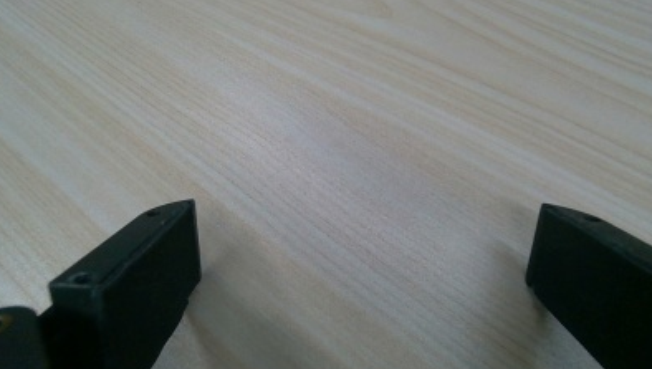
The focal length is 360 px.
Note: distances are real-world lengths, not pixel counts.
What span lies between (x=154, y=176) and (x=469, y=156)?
102 millimetres

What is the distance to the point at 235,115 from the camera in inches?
4.96

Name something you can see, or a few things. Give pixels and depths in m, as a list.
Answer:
- pale wooden tabletop (325,115): 0.126 m

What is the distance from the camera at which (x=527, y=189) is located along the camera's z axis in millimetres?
112

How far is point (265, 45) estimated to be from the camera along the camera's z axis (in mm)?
141

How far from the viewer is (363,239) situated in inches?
4.13

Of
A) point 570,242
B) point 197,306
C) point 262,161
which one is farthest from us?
point 262,161

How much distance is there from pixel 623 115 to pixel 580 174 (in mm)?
32

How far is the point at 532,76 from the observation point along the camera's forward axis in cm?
13.3

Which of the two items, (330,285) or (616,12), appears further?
(616,12)

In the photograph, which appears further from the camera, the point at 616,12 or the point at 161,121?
the point at 616,12

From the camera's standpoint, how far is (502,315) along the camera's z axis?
3.74 inches

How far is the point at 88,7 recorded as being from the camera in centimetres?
15.3

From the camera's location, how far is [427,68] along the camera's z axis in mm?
135

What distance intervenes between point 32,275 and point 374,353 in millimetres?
98

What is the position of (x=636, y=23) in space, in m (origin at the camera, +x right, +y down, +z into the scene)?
(0.125, -0.065, 0.145)

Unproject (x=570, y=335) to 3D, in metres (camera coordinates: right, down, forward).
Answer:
(0.064, 0.039, 0.093)

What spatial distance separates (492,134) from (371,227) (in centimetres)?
5.4
